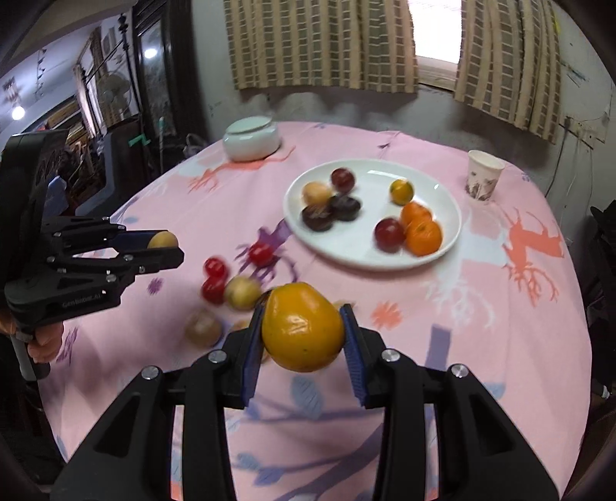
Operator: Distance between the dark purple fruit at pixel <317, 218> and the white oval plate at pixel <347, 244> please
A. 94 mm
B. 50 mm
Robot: B
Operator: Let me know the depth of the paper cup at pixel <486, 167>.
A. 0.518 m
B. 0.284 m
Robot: B
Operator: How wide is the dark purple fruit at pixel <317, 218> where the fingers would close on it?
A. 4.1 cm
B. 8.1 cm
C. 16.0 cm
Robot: A
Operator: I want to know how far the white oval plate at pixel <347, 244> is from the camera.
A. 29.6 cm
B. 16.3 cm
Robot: A
